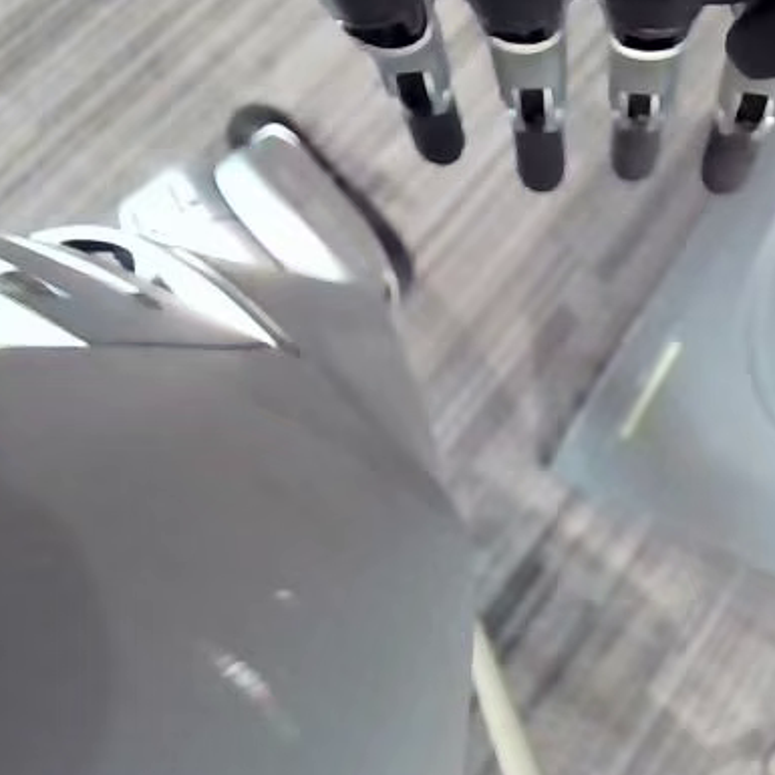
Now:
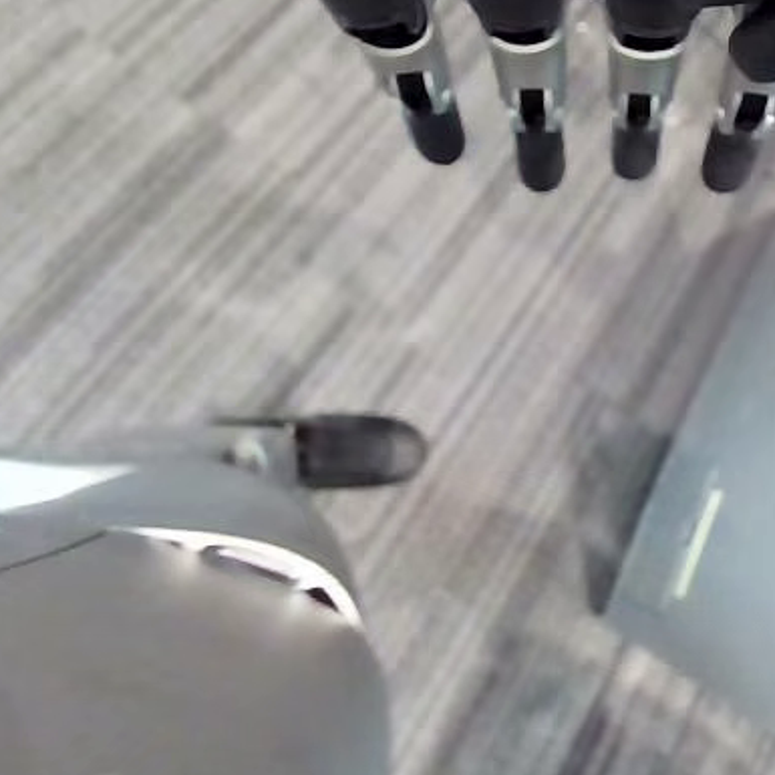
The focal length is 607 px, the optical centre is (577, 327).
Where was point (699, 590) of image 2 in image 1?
[645, 428]
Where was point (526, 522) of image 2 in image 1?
[484, 368]
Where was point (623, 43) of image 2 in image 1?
on the gripper
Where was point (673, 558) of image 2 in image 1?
[624, 406]
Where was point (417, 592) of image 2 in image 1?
hidden
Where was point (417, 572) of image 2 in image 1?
hidden
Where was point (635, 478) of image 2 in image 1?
[599, 341]
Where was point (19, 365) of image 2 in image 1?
out of view
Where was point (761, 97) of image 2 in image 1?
on the gripper
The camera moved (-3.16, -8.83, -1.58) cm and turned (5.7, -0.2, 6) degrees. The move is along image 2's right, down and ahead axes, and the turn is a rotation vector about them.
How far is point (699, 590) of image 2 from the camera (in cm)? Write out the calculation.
Match in image 1: (645, 428)
Lens distortion: small
Without the rotation = (645, 428) rotated by (-5.7, 0.2, -6) degrees = (662, 483)
Shift in y = 483 - 590 = -107 px
Pixels from centre = 483 - 327 = 156 px
Depth = (focal length × move down - pixels from centre × move ahead) / shift = (607 × (-8.83) - 156 × (-1.58)) / (-107) = (-5359.81 - (-246.48)) / (-107) = -5113.33 / (-107) = 47.8 cm
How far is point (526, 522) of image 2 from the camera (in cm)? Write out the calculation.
Match in image 1: (484, 368)
Lens distortion: small
Without the rotation = (484, 368) rotated by (-5.7, 0.2, -6) degrees = (493, 439)
Shift in y = 439 - 522 = -83 px
Pixels from centre = 439 - 327 = 112 px
Depth = (focal length × move down - pixels from centre × move ahead) / shift = (607 × (-8.83) - 112 × (-1.58)) / (-83) = (-5359.81 - (-176.96)) / (-83) = -5182.85 / (-83) = 62.4 cm
